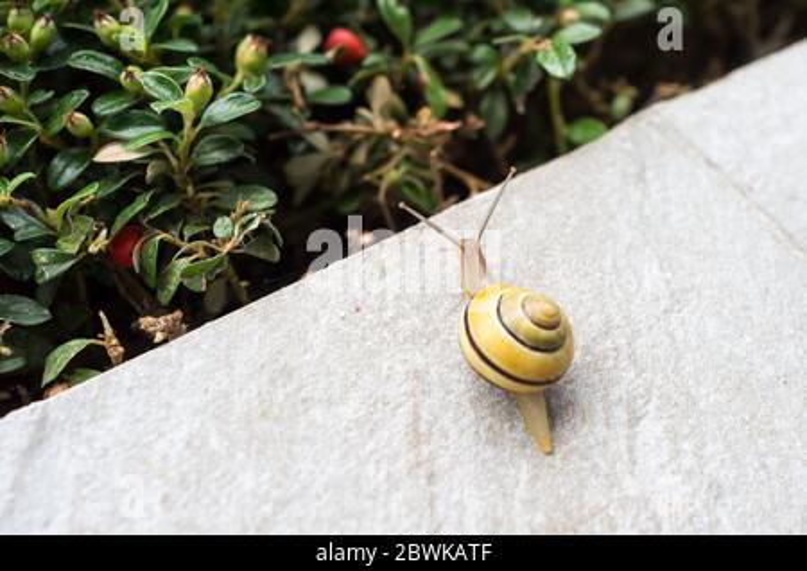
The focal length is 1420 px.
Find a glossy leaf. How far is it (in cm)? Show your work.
Position in the image: (228, 110)
Edges: (199, 124), (257, 99)
Apparent size = √((257 − 199)² + (124 − 99)²) = 63 px
Actual size ≈ 1.2 cm
Depth = focal length × actual size ÷ apparent size = 1420 × 1.2 ÷ 63 = 27.0 cm
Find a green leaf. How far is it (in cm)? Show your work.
Position in the image: (250, 196)
Edges: (217, 198), (277, 198)
Apparent size = 277 − 217 = 60 px
Actual size ≈ 1.1 cm
Depth = focal length × actual size ÷ apparent size = 1420 × 1.1 ÷ 60 = 26.0 cm
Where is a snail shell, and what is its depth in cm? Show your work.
Position in the image: (517, 338)
Edges: (467, 306), (565, 370)
Apparent size = √((565 − 467)² + (370 − 306)²) = 117 px
Actual size ≈ 2.0 cm
Depth = focal length × actual size ÷ apparent size = 1420 × 2.0 ÷ 117 = 24.3 cm
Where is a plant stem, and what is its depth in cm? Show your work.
Position in the image: (556, 115)
Edges: (553, 78), (562, 153)
Apparent size = √((562 − 553)² + (153 − 78)²) = 76 px
Actual size ≈ 1.7 cm
Depth = focal length × actual size ÷ apparent size = 1420 × 1.7 ÷ 76 = 31.8 cm
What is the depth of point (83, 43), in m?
0.282
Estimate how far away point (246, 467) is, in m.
0.241
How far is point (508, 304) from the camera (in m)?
0.246
